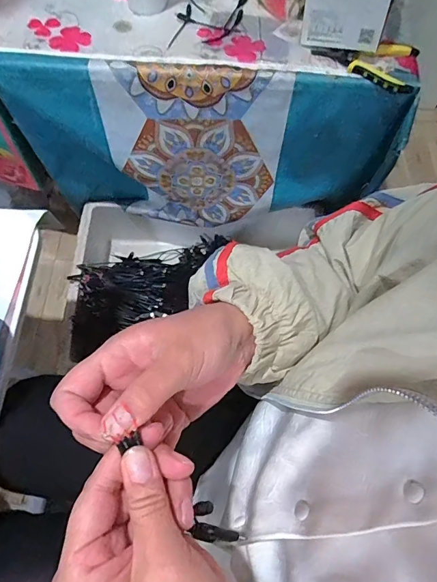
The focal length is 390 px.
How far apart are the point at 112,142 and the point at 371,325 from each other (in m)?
0.632

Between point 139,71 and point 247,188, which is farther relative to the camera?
point 247,188

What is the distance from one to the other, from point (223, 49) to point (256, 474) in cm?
62.5

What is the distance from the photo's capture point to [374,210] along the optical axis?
1.250 feet

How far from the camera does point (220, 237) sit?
105.8cm

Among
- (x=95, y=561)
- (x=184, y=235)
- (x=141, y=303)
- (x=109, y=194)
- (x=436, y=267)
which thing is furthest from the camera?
(x=184, y=235)

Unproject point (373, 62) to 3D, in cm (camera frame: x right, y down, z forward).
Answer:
(24.5, -36.2, 63.3)

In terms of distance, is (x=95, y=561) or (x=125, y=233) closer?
(x=95, y=561)

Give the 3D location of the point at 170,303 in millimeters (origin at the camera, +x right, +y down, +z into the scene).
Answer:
(-99, 26, 803)

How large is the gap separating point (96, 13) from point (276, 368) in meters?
0.691

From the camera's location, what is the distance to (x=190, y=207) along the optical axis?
885 millimetres

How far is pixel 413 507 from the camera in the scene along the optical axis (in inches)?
7.96

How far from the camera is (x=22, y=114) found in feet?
2.310

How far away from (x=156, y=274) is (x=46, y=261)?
0.374 metres

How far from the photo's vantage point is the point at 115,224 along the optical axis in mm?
1055

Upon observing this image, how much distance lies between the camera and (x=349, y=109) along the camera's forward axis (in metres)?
0.667

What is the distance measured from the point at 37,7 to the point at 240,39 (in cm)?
34.3

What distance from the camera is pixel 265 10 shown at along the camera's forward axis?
68.3cm

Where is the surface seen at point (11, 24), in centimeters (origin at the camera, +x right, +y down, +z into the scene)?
(-33.0, -42.3, 63.9)

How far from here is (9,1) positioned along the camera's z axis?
67.7 cm

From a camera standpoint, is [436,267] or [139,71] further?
[139,71]

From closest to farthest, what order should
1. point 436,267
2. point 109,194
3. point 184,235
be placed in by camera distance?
1. point 436,267
2. point 109,194
3. point 184,235

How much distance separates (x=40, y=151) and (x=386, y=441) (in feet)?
2.660
